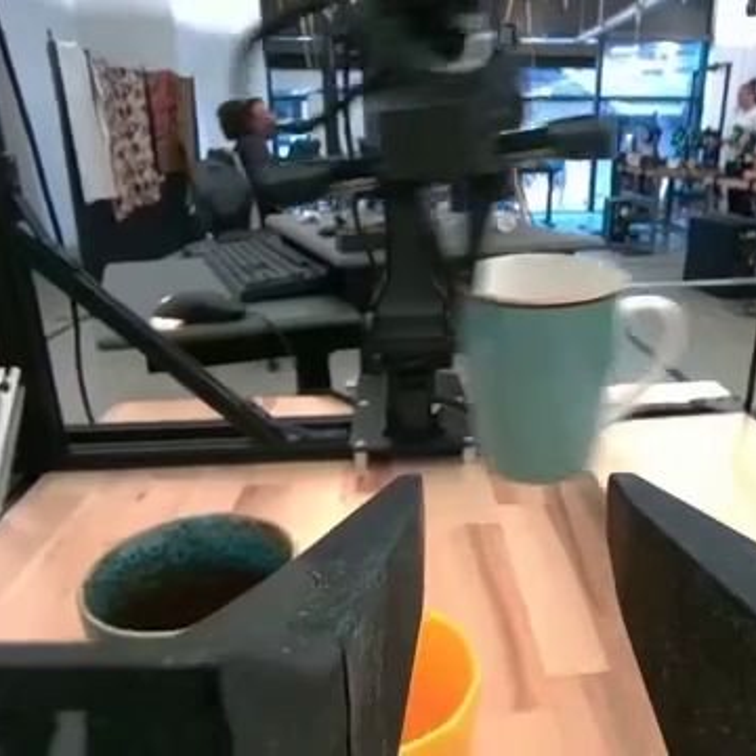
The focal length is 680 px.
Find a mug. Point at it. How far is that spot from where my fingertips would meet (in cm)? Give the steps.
Where the fingertips would meet: at (524, 498), depth ~ 10.9 cm
Mug: at (544, 307), depth ~ 34.5 cm
Forward = object depth - fingertip depth = 34.5 - 10.9 = 23.6 cm
Right of the fingertips ~ 3.3 cm
Down from the fingertips ~ -5.6 cm
Distance = sqrt(forward**2 + right**2 + down**2) = sqrt(23.6**2 + 3.3**2 + (-5.6)**2) = 24.5 cm
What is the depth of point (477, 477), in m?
0.66
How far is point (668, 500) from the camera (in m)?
0.10
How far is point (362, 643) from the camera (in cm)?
6.4
